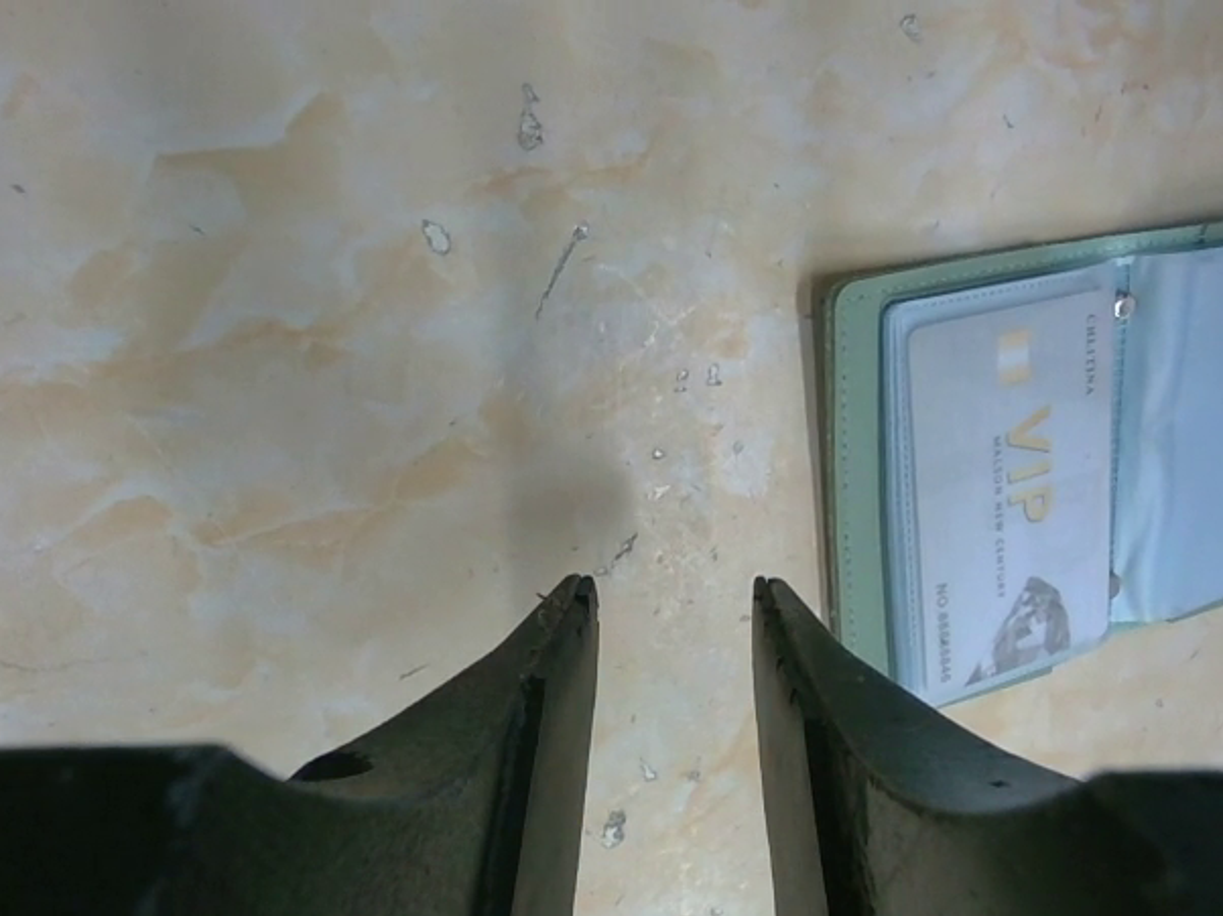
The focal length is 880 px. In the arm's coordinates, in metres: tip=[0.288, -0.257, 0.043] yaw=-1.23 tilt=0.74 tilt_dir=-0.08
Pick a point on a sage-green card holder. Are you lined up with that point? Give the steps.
Sage-green card holder: pixel (1199, 309)
Going straight down, the gripper lands at: (620, 554)
Offset right in the picture: about 0.138 m
Offset up in the picture: about 0.049 m
Picture right, in the arm's axes = (cos(yaw), sin(yaw)) = (cos(-1.23), sin(-1.23)) = (0.334, -0.942)
Picture up, in the arm's axes = (-sin(yaw), cos(yaw)) = (0.942, 0.334)
Move = offset right * picture right + offset up * picture up = 0.138 * (0.334, -0.942) + 0.049 * (0.942, 0.334) = (0.092, -0.114) m
New position = tip + move = (0.288, -0.257) + (0.092, -0.114) = (0.380, -0.371) m
Distance to move = sqrt(0.092^2 + (-0.114)^2) = 0.146 m
Lined up (within 0.02 m)? 0.146 >= 0.02, so no
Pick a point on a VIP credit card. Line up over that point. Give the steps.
VIP credit card: pixel (1008, 366)
Going straight down, the gripper lands at: (620, 554)
Offset right in the picture: about 0.085 m
Offset up in the picture: about 0.037 m
Picture right, in the arm's axes = (cos(yaw), sin(yaw)) = (cos(-1.23), sin(-1.23)) = (0.334, -0.942)
Picture up, in the arm's axes = (-sin(yaw), cos(yaw)) = (0.942, 0.334)
Move = offset right * picture right + offset up * picture up = 0.085 * (0.334, -0.942) + 0.037 * (0.942, 0.334) = (0.063, -0.068) m
New position = tip + move = (0.288, -0.257) + (0.063, -0.068) = (0.351, -0.325) m
Distance to move = sqrt(0.063^2 + (-0.068)^2) = 0.093 m
Already lined up (within 0.02 m)? 0.093 >= 0.02, so no
